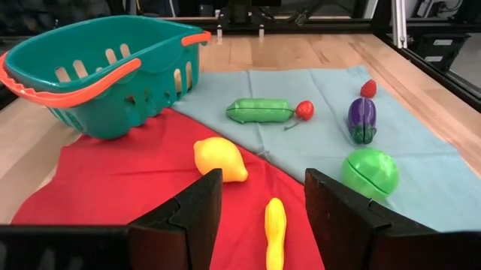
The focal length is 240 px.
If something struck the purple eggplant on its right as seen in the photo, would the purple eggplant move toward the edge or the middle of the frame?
the middle
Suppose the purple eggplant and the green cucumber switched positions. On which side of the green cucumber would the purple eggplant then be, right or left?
left
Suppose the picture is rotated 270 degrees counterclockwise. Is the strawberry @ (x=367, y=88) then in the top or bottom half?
bottom
